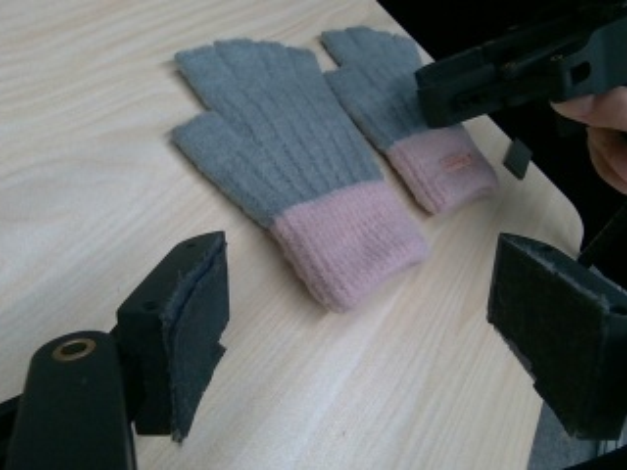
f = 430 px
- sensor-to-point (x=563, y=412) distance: 7.6cm
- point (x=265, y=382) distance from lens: 17.1cm
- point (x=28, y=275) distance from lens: 15.0cm
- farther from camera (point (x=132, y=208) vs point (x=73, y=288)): point (x=132, y=208)
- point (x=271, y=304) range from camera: 18.7cm
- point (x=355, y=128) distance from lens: 25.1cm
